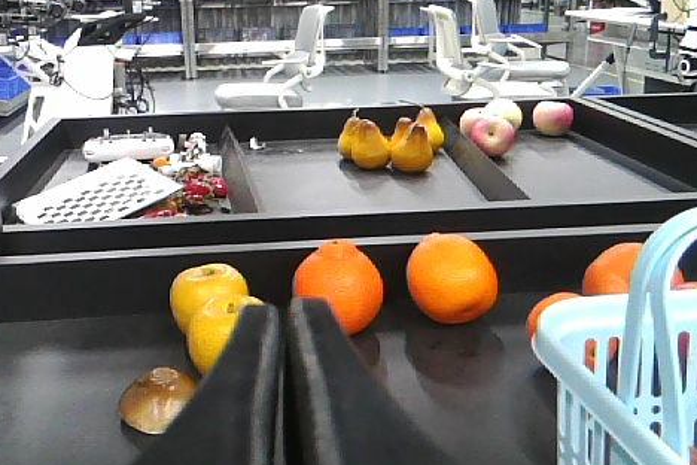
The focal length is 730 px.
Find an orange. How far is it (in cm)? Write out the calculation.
Location: (450, 273)
Edges: (407, 277), (496, 277)
Apparent span = 496 - 407 = 89 px
True span ≈ 8.9 cm
Depth = focal length * true span / apparent span = 730 * 8.9 / 89 = 73.0 cm
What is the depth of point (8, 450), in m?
0.579
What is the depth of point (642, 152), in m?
1.338
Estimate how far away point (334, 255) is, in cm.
74.4
